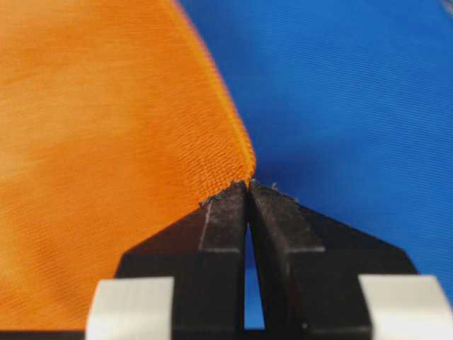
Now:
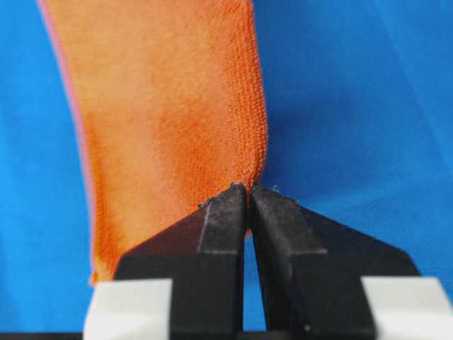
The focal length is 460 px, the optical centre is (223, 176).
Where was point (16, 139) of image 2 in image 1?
out of view
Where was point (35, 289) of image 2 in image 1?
out of view
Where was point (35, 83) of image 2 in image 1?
out of view
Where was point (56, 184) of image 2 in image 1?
out of view
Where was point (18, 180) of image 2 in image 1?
out of view
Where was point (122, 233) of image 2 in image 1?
out of view
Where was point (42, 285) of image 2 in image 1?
out of view
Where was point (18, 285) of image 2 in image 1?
out of view
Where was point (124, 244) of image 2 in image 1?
out of view
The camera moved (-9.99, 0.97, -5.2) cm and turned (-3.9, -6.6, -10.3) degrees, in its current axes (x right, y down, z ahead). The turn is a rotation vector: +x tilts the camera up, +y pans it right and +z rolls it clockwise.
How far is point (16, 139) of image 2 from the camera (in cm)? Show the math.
Same point in image 1: out of view, so can't triangulate
Estimated depth ≈ 29.7 cm
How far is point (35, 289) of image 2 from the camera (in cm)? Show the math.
Same point in image 1: out of view, so can't triangulate
Estimated depth ≈ 27.5 cm
